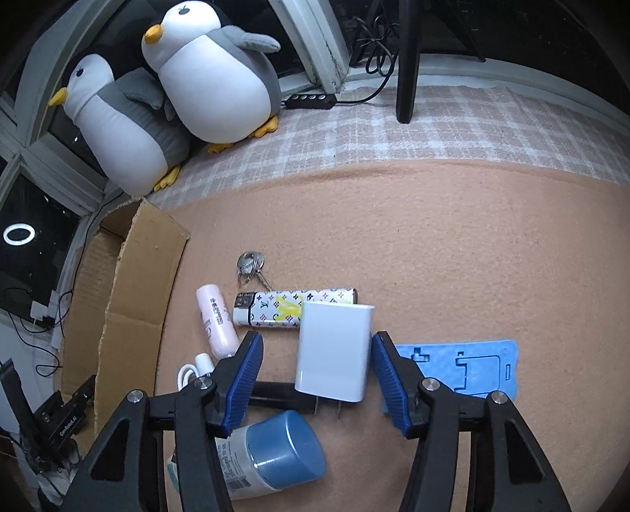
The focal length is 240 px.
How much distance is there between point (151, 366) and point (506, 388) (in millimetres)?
261

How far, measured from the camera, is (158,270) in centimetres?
18.3

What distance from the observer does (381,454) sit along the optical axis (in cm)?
10.4

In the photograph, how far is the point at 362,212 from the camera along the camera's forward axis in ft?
0.54

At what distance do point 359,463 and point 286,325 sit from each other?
95 mm

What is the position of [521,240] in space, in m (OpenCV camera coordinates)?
(0.134, -0.021, 0.116)

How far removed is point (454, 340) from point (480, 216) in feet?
0.27

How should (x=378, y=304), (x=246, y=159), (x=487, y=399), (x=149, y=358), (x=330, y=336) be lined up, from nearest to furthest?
(x=487, y=399) → (x=330, y=336) → (x=378, y=304) → (x=149, y=358) → (x=246, y=159)

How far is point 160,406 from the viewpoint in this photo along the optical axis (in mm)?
62

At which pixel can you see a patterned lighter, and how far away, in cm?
[291, 308], 14.4 cm

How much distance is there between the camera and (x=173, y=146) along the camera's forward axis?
0.26m

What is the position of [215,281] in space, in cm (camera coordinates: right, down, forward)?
(-8.2, 0.7, 18.6)

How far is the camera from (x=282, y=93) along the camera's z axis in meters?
0.27

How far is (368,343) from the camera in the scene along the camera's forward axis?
10.4 cm

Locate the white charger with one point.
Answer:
(334, 351)

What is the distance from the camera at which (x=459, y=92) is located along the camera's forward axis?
0.18 m

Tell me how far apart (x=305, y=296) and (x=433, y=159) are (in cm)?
14.3

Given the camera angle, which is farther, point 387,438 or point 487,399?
point 387,438

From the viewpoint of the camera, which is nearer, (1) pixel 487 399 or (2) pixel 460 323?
(1) pixel 487 399
